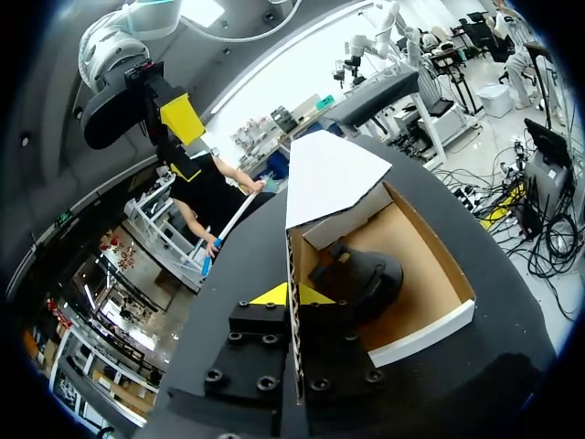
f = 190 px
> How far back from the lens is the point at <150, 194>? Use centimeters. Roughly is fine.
Measured from the camera, the point at <150, 194> is 261 cm away.
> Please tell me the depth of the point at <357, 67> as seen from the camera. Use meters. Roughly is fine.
The point at <357, 67> sits 1.01 m from the camera.
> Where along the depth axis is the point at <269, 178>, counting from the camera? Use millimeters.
The camera sees the point at <269, 178> at a depth of 4111 mm.
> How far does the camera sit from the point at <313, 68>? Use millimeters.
The camera sees the point at <313, 68> at a depth of 3509 mm.
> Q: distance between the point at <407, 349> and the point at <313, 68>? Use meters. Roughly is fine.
Measured point to point, the point at <407, 349> and the point at <313, 68> are 4.90 m apart.
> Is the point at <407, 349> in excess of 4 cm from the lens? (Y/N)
Y
